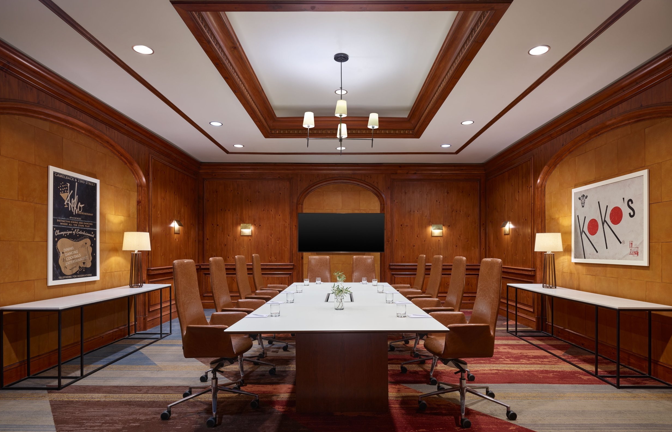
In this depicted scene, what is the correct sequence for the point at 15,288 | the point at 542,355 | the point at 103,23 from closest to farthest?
the point at 103,23 < the point at 15,288 < the point at 542,355

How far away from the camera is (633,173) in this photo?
4071 millimetres

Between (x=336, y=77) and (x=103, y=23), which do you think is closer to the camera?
(x=103, y=23)

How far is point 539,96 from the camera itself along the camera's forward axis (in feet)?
14.6

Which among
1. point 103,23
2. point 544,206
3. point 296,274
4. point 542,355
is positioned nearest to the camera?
point 103,23

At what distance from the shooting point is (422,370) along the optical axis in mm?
4032

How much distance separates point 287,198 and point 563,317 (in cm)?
549

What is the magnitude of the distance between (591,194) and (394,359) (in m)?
3.17

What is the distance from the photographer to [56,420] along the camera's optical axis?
9.63 feet

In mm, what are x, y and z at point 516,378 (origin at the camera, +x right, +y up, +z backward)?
(1780, -1602, -3771)

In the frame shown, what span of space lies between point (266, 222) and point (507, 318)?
504cm

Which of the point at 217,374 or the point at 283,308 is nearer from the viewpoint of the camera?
the point at 283,308

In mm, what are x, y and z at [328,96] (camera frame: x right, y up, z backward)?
(-97, 1578, -5081)

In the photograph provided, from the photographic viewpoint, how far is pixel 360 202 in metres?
10.1

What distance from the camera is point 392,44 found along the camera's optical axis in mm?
3766

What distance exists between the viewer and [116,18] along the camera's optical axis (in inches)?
116

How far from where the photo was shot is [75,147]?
4.64 m

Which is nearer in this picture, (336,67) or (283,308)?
(283,308)

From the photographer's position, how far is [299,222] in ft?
27.6

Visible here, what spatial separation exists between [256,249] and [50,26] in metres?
5.72

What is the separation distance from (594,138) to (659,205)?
1369mm

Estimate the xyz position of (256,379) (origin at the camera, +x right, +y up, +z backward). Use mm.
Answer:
(-789, -1613, -3803)

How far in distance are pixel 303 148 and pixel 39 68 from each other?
13.1 feet
